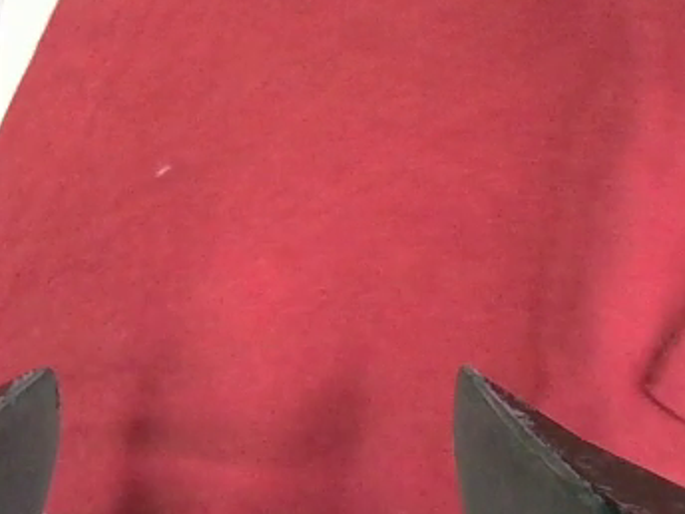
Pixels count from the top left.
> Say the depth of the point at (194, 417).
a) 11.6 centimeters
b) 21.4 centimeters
b) 21.4 centimeters
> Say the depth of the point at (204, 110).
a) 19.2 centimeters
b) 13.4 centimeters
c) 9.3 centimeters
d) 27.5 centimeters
a) 19.2 centimeters
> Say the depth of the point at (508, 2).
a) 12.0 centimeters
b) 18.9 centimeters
b) 18.9 centimeters
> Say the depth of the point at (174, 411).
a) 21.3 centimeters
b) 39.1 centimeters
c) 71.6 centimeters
a) 21.3 centimeters
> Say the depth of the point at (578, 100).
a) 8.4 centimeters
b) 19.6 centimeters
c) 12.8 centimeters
b) 19.6 centimeters
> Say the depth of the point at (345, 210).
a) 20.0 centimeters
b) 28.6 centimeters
a) 20.0 centimeters
